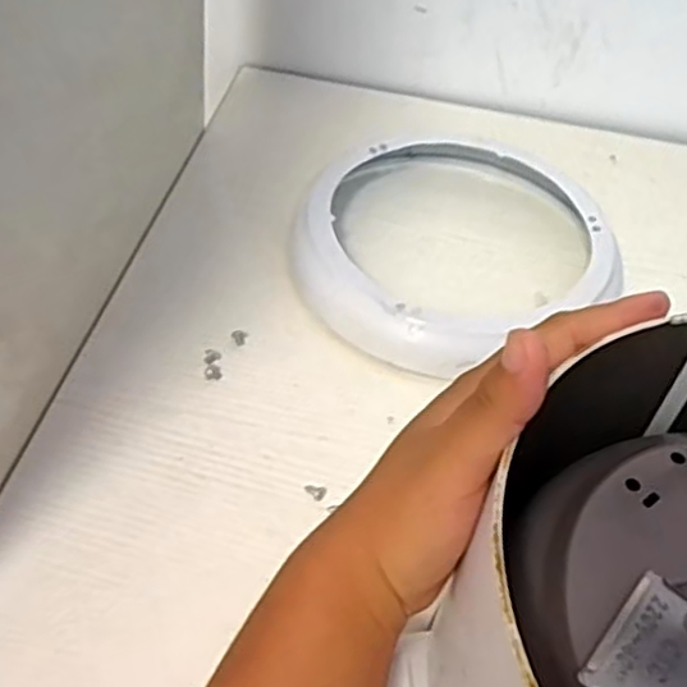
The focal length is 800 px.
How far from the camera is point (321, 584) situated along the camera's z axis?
0.861ft

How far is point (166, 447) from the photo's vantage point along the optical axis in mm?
399

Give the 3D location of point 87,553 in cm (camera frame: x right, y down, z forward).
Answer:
(-11.5, 9.4, 35.7)

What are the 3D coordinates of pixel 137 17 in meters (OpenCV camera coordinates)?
(-0.108, -0.171, 0.418)

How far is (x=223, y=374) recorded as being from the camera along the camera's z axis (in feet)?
1.43

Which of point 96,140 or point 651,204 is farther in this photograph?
point 651,204

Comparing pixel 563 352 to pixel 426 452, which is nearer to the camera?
pixel 426 452

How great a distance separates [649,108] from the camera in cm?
64.0

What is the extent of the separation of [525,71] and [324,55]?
0.16 m

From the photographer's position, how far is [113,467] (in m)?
0.39

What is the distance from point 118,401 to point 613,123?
456mm

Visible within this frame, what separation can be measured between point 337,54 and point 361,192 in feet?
0.50

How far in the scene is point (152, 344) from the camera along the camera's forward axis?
44.2 cm

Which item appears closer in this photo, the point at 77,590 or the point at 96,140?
the point at 77,590

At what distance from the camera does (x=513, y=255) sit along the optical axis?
1.739ft

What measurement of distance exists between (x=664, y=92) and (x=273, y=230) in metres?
0.35

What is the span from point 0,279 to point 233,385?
0.459 feet

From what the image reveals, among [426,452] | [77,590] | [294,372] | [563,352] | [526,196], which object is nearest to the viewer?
[426,452]

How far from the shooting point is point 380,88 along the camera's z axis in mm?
656

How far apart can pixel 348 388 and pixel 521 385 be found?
0.692 feet

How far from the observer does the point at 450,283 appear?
1.653 feet

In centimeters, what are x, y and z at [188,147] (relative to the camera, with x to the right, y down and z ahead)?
(-11.0, -13.9, 56.8)

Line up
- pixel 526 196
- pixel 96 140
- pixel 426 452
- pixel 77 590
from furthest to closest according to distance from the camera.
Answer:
1. pixel 526 196
2. pixel 96 140
3. pixel 77 590
4. pixel 426 452
